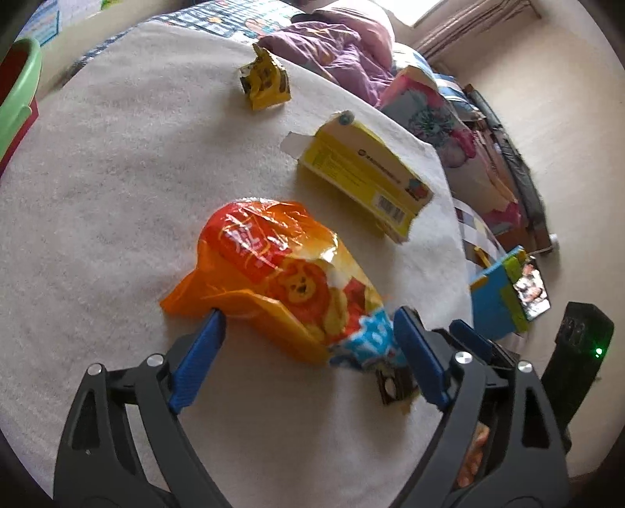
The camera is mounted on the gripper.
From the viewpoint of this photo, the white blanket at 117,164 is 11.3 centimeters away.
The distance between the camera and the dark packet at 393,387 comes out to 16.1 centimeters.
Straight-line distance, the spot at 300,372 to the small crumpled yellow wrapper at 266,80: 23.1 centimeters.
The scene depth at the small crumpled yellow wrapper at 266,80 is 17.3 centimeters.
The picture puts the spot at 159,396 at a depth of 5.0 centimeters.
